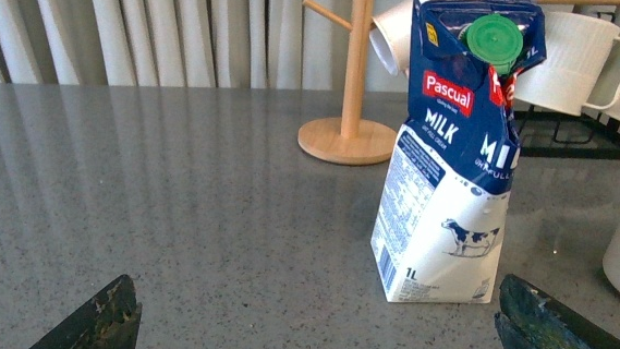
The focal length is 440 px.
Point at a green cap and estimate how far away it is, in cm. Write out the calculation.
Pixel: (493, 36)
Edges: (473, 22), (516, 56)
Span in the image = sqrt((516 - 473)**2 + (56 - 22)**2) = 55 px
Actual span ~ 3.0 cm
Depth = focal length * actual span / span in the image = 440 * 3.0 / 55 = 24.0 cm
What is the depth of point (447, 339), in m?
0.278
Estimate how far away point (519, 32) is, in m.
0.228
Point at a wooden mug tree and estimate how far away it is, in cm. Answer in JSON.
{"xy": [348, 140], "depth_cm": 53.8}
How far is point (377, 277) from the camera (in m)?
0.332
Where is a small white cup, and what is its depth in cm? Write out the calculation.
Pixel: (560, 85)
Edges: (561, 111), (588, 17)
Span in the image = sqrt((588 - 561)**2 + (111 - 17)**2) = 98 px
Actual span ~ 9.8 cm
Depth = focal length * actual span / span in the image = 440 * 9.8 / 98 = 44.0 cm
